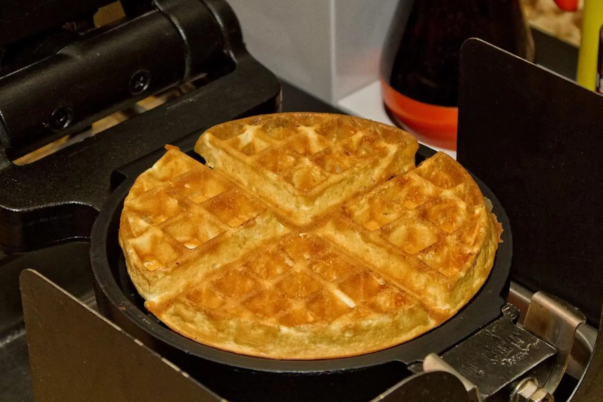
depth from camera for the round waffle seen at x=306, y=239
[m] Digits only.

0.954

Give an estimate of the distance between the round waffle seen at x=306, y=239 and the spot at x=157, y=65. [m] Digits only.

0.153

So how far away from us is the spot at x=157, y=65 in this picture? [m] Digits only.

1.040

